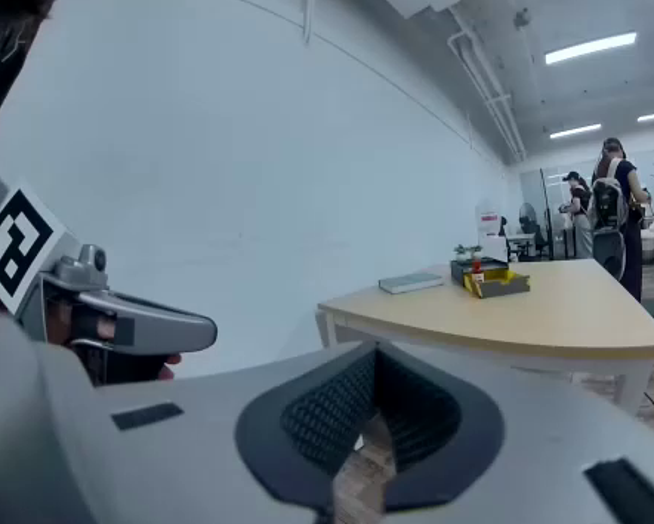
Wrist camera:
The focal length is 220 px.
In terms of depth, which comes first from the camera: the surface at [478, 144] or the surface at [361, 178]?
The surface at [361, 178] is in front.
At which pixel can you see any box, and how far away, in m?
[494, 284], 0.63 m
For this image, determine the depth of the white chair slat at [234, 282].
I don't see any white chair slat in this image.
